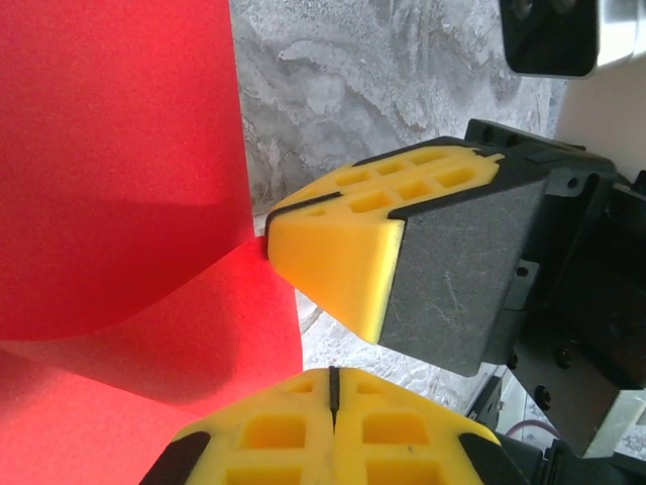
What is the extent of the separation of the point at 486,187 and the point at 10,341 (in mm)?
112

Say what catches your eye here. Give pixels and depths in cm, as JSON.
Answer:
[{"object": "bench", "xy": [353, 81], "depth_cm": 17.0}]

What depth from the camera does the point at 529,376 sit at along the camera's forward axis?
0.12 m

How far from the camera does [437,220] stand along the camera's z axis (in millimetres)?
90

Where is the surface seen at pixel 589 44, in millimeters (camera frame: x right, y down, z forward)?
(67, -51, 100)

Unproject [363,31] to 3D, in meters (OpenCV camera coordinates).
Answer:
(0.016, -0.092, 0.171)

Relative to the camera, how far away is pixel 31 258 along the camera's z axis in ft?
0.28

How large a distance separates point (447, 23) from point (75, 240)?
0.762 feet

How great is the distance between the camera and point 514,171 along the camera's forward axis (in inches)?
3.84

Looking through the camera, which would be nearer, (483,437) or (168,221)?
(483,437)

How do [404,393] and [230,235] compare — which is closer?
[404,393]

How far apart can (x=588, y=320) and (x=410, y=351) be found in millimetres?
46

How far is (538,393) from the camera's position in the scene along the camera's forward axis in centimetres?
11.3

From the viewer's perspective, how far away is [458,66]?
25.6 centimetres

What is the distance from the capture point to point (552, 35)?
112 millimetres

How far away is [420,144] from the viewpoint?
13.3cm

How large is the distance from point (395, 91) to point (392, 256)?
13.3 cm

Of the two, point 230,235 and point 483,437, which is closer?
point 483,437
